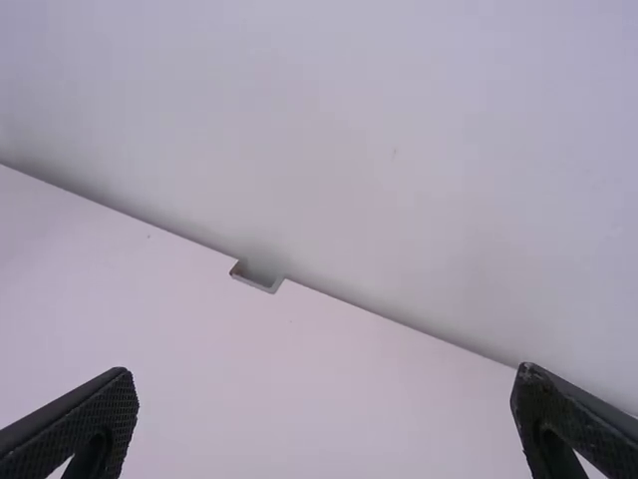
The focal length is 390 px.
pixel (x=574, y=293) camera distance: 39 cm
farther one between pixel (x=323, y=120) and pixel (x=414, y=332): pixel (x=414, y=332)
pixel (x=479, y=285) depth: 43 cm
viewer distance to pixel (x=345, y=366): 42 cm
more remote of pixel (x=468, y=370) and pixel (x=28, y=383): pixel (x=468, y=370)
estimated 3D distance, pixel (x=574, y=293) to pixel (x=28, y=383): 53 cm
